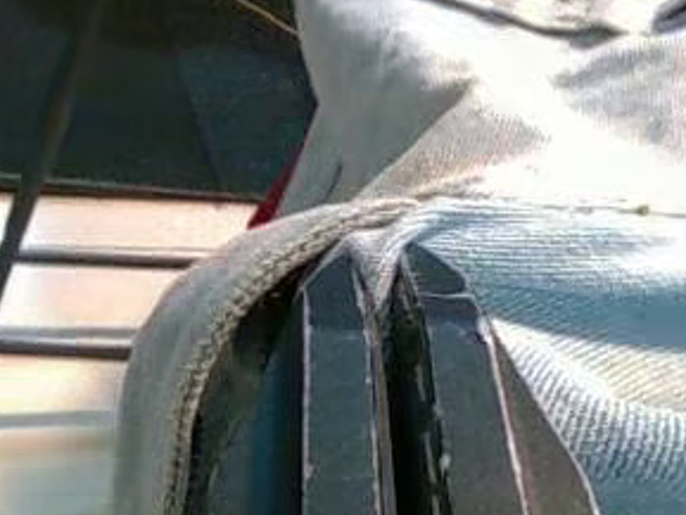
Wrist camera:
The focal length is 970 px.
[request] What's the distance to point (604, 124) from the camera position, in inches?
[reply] 7.1
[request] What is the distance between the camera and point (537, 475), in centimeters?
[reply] 7.6
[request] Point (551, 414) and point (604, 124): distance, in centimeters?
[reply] 8.9
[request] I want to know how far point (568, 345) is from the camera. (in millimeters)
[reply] 118
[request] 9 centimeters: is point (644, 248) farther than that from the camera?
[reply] yep
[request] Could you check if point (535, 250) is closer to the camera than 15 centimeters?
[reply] yep
